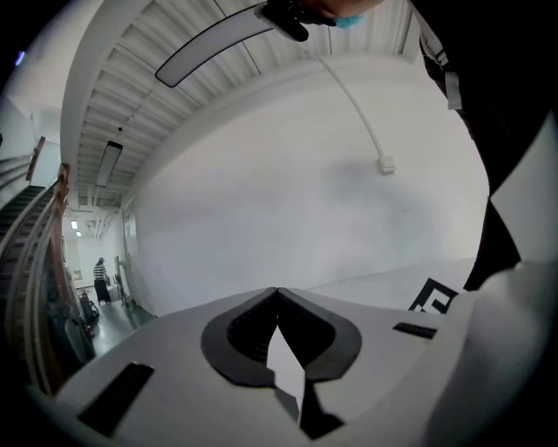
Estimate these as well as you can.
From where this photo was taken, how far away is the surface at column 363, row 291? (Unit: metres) 0.597
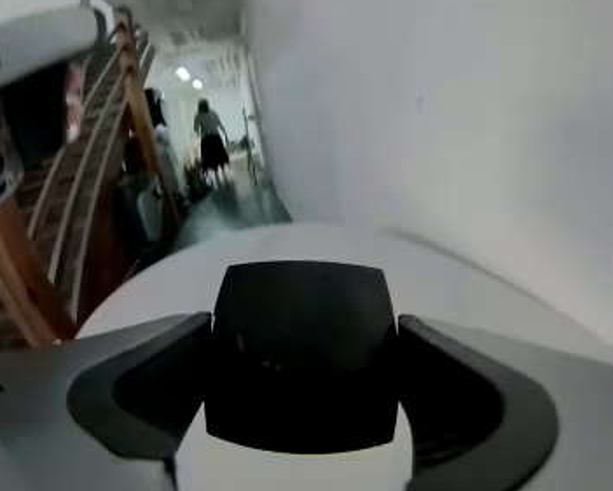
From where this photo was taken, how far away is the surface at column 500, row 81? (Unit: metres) 0.204
